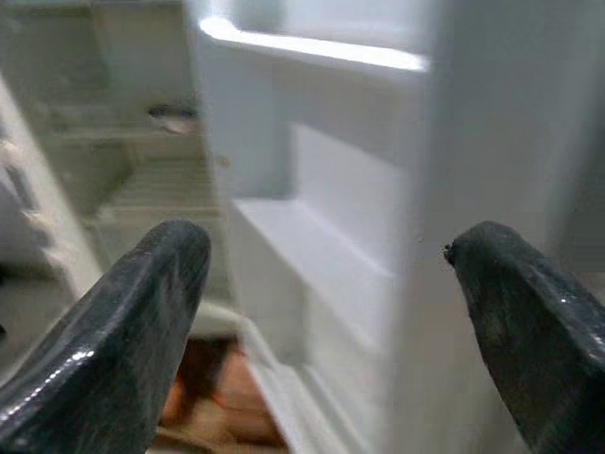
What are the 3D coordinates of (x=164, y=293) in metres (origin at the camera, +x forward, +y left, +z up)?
(0.073, 0.027, -0.014)

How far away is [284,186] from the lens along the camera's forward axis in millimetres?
469

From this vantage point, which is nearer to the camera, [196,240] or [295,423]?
[196,240]

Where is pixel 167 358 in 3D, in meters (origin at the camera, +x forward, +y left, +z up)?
(0.077, 0.027, -0.028)

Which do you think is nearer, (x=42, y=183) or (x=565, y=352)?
(x=565, y=352)

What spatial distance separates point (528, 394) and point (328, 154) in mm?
333

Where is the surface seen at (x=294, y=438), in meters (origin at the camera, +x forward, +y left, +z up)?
(0.535, 0.010, -0.303)

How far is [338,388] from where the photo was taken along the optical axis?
54.4 cm

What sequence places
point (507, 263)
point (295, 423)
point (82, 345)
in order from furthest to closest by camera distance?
1. point (295, 423)
2. point (507, 263)
3. point (82, 345)

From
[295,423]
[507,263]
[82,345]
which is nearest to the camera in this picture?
[82,345]

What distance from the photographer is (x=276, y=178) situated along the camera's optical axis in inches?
18.37

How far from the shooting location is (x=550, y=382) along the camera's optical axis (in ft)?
0.216

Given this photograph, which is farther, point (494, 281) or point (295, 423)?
point (295, 423)

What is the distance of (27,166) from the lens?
1.998 feet

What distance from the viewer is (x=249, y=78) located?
408 mm

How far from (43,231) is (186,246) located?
2.354 ft

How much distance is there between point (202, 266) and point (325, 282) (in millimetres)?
261

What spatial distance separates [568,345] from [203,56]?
1.366ft

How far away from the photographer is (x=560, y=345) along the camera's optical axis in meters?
0.063

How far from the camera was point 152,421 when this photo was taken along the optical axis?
0.241ft

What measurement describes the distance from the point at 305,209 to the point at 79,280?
1.796 ft

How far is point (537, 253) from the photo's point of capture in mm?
77

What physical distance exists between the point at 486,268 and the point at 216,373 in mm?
982
